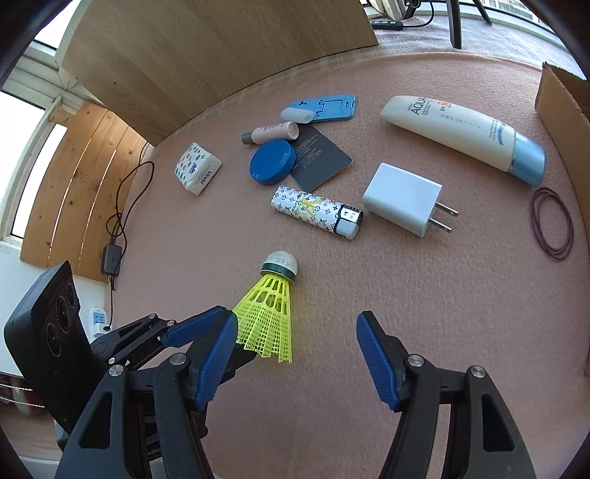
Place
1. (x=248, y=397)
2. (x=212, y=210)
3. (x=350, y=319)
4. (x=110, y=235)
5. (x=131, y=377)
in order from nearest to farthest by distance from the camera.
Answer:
(x=131, y=377) < (x=350, y=319) < (x=248, y=397) < (x=212, y=210) < (x=110, y=235)

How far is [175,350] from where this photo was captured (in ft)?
0.786

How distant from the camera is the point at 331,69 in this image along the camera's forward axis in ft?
0.719

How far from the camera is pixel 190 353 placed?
0.255ft

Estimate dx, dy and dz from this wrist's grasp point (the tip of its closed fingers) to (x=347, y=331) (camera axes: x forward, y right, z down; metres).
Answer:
(0.022, 0.035, 0.017)

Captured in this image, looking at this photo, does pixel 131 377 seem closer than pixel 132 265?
Yes

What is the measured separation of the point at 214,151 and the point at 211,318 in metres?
0.238

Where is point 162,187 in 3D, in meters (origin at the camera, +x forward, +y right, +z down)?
(0.351, -0.243, -0.125)

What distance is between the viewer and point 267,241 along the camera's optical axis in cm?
20.3

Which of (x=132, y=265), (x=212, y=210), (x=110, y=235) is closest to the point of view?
(x=212, y=210)

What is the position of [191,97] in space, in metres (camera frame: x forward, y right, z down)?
(0.324, -0.201, -0.304)

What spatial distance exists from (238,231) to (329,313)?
12.3cm

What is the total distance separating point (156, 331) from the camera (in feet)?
0.482

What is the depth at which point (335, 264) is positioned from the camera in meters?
0.167

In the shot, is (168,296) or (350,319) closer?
(350,319)

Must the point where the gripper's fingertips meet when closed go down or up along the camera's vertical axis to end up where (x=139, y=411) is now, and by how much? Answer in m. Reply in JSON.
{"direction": "down", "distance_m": 0.023}

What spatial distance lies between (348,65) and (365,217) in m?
0.219

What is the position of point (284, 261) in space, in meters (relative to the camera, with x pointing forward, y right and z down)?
(0.167, -0.009, 0.004)

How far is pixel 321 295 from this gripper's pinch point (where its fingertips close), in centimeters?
4.2

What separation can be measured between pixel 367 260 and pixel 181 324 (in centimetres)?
14.8

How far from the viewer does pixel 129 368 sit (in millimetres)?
126

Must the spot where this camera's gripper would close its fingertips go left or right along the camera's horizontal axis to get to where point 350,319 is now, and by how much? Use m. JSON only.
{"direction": "right", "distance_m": 0.037}

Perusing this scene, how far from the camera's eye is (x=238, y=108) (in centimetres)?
29.4

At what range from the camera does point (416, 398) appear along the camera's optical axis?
0.178 ft

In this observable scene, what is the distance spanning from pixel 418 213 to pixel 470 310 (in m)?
0.073

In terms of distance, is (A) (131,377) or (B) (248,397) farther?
(B) (248,397)

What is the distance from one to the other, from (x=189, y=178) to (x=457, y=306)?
0.301 m
